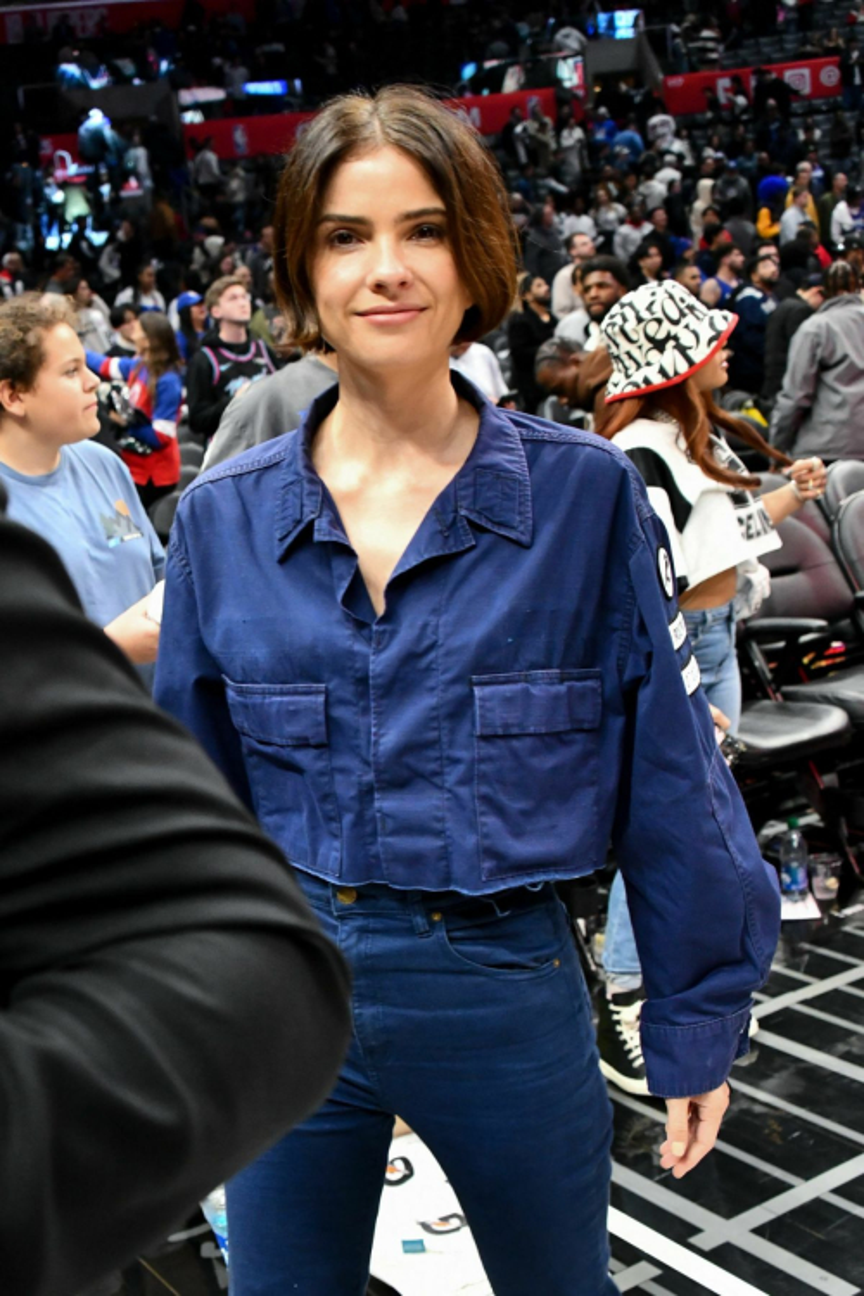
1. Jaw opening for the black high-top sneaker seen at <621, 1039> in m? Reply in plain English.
It measures about 0.08 meters.
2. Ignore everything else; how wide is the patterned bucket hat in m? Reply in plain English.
About 0.26 meters.
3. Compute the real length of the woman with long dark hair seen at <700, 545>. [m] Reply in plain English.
close to 1.46 meters
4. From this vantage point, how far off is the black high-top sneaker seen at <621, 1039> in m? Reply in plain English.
The depth is 4.63 meters.
